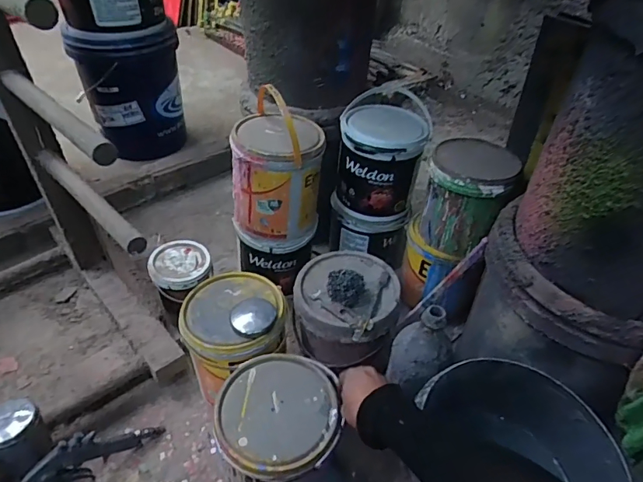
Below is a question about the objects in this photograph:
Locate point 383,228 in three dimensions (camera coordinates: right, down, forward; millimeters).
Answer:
(136, -28, 977)

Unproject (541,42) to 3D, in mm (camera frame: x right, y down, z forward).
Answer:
(357, -323, 726)

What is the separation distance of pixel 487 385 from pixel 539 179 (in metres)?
0.302

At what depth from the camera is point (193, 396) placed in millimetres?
875

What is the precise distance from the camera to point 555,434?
24.55 inches

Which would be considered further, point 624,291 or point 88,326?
point 88,326

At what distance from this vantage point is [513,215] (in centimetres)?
67.0

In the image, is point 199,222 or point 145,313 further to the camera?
point 199,222

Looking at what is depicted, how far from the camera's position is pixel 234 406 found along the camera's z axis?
63.9cm

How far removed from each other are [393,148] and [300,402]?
19.38 inches

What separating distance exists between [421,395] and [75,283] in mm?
881

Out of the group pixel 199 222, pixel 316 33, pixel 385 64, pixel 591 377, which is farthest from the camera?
pixel 385 64

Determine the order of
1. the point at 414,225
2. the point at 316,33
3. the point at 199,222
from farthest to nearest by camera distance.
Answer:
the point at 199,222 > the point at 414,225 > the point at 316,33

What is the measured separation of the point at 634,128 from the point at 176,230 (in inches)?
43.90

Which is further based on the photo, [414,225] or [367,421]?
[414,225]

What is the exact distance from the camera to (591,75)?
0.461 m

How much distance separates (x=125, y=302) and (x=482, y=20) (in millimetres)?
1699

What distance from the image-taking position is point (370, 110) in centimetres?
92.1

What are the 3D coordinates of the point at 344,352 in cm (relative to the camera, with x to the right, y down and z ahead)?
(4.0, 19.9, 79.8)

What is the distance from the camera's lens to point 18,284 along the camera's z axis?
1105 mm

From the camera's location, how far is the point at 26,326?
1.000 metres

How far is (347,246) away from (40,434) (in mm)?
675

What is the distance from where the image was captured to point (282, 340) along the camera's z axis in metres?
0.797
